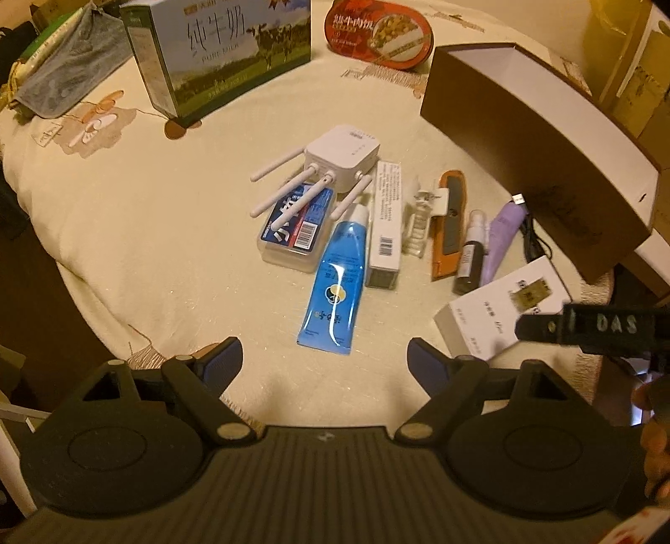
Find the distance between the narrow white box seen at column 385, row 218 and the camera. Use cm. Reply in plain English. The depth of the narrow white box seen at column 385, row 218 is 27.8 cm.
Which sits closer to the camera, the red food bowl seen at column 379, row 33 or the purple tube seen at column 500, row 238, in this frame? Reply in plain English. Between the red food bowl seen at column 379, row 33 and the purple tube seen at column 500, row 238, the one more in the foreground is the purple tube.
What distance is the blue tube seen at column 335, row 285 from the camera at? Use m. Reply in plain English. The z-distance from the camera to the blue tube seen at column 335, row 285 is 0.281 m.
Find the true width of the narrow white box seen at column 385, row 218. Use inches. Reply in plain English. To fit around the narrow white box seen at column 385, row 218, the fingers should spread 1.1 in.
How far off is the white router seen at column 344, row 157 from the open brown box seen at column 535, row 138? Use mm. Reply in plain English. Going straight from the open brown box seen at column 535, row 138 to the white router seen at column 344, row 157 covers 224 mm.
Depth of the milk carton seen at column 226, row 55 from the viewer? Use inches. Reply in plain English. The milk carton seen at column 226, row 55 lies at roughly 14.1 in from the camera.
